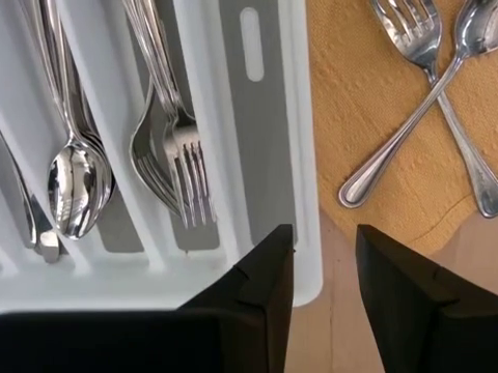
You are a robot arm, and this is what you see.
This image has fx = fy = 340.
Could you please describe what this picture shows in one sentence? A dark two-fingered gripper is above a white cutlery tray holding forks and spoons, with another fork and spoon lying crossed on an orange cloth beside it.
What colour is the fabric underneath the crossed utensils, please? The fabric is orange.
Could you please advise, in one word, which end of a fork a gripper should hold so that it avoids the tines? Handle
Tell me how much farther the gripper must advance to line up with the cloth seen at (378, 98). The cloth seen at (378, 98): 5.0 inches.
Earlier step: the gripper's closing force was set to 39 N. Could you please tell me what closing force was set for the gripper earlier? The gripper's closing force was set to 39 N.
